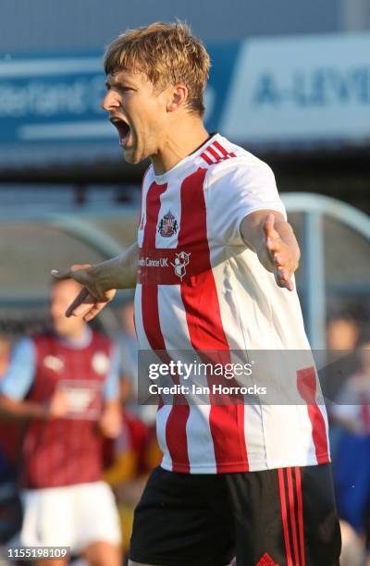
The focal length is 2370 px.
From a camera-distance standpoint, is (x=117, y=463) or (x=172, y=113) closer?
(x=172, y=113)

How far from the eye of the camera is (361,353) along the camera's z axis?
10797mm

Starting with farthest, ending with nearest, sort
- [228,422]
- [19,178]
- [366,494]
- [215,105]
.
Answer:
1. [19,178]
2. [215,105]
3. [366,494]
4. [228,422]

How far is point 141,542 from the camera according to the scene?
646 cm

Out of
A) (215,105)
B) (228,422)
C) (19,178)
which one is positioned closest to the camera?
(228,422)

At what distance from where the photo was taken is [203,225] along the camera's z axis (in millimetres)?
5918

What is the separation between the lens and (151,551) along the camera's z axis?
20.9ft

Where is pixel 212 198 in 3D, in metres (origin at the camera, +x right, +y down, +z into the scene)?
(0.07, -0.21, 5.87)

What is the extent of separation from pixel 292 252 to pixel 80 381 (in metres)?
7.12

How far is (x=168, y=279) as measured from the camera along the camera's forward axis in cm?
614

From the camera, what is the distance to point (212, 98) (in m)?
23.7

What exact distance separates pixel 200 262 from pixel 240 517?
2.16ft

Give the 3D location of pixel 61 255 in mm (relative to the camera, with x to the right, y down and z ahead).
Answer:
(-713, -158, 13664)

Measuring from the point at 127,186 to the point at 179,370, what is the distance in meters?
24.2

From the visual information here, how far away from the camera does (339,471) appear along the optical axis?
1168 centimetres

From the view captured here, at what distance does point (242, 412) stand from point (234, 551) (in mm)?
566

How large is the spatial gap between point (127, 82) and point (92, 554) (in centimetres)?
574

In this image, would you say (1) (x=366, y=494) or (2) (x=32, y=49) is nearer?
(1) (x=366, y=494)

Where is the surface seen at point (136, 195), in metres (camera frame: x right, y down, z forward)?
(-0.62, -1.12, 30.34)

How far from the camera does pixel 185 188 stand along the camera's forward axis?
609 cm

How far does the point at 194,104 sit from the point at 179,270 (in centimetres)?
57

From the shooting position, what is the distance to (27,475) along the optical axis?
12047 millimetres
